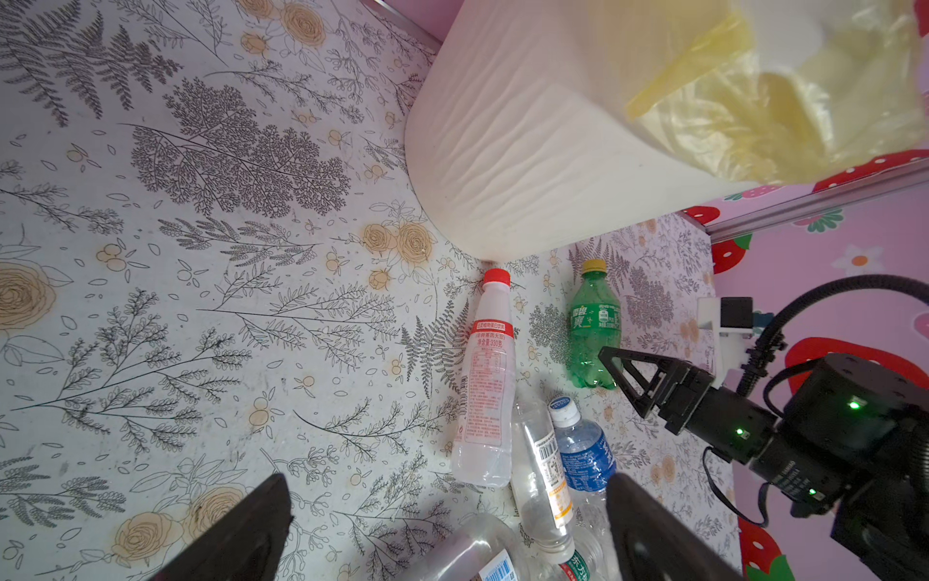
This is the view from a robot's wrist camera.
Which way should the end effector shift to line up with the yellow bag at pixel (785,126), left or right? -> For the yellow bag at pixel (785,126), it's right.
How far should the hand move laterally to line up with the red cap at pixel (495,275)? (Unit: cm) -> My estimate is 5.3cm to the right.
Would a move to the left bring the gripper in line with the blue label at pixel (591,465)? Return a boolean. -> False
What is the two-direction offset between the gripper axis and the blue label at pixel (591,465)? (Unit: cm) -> The gripper should go 15.7cm to the right and 21.7cm down.
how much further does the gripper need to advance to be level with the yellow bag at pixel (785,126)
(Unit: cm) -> Roughly 10.2cm ahead of the tips.
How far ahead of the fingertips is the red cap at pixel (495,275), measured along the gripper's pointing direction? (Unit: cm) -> Roughly 27.8cm ahead of the tips.
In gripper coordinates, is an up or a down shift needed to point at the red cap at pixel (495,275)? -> For pointing at the red cap at pixel (495,275), the required vertical shift in the end effector's frame is down.
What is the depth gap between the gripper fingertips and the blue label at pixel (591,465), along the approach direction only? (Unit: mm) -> 181mm forward.
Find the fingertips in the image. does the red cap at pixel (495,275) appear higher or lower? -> The red cap at pixel (495,275) is higher in the image.
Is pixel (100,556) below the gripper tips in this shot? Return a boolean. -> True.
